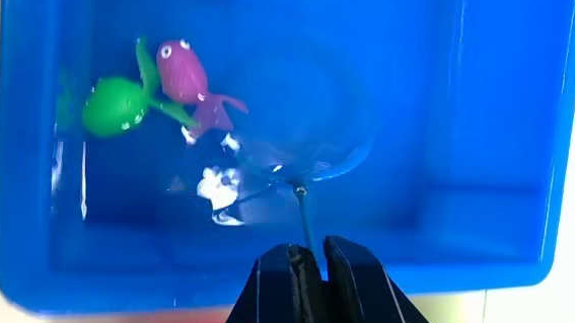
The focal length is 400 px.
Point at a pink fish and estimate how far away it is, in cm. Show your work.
Position in the image: (185, 81)
Opposite edges: (157, 55), (228, 131)
Size in the image = sqrt((228 - 157)^2 + (131 - 55)^2) = 104 px
True size: about 4.1 cm
Depth = focal length * true size / size in the image = 400 * 4.1 / 104 = 15.8 cm
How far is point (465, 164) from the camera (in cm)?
20.8
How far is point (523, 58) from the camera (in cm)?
18.4
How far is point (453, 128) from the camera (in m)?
0.21
